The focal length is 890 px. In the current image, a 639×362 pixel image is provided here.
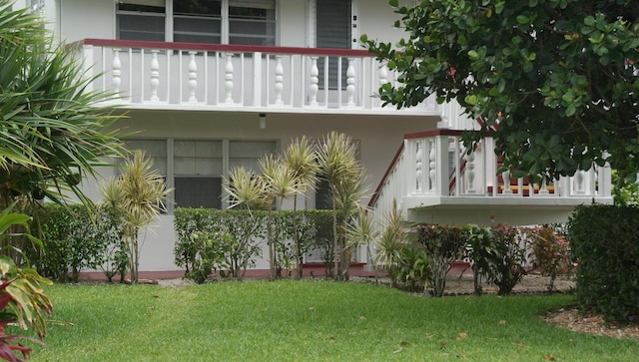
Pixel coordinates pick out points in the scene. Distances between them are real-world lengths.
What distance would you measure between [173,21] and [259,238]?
14.2 ft

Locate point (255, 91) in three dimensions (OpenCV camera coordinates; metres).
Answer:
(-1.07, -1.50, 14.93)

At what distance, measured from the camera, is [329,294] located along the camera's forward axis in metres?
12.5

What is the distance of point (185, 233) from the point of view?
561 inches

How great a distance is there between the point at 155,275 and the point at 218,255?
2.04m

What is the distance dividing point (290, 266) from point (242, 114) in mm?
3040

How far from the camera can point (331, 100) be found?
640 inches

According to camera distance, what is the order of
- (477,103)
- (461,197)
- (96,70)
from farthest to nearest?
(96,70) > (461,197) > (477,103)

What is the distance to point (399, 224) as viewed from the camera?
44.2 feet

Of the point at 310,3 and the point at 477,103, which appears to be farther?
the point at 310,3

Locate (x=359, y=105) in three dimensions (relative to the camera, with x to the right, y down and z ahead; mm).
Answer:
(693, -1301, 15336)

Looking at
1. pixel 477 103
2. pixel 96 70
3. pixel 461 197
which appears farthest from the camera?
pixel 96 70

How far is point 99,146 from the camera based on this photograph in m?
9.81

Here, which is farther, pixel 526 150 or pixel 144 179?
pixel 144 179

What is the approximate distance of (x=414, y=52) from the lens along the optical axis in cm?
1055

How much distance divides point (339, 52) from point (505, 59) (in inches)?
252

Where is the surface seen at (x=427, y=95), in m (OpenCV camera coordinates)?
(1.30, -1.03, 10.76)

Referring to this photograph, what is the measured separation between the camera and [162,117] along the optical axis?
15.9 metres

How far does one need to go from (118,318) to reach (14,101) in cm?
296

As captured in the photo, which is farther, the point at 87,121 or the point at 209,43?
the point at 209,43

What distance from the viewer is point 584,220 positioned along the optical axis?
1070 centimetres

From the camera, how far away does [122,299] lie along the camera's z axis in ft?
39.5

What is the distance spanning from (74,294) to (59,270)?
5.97 feet
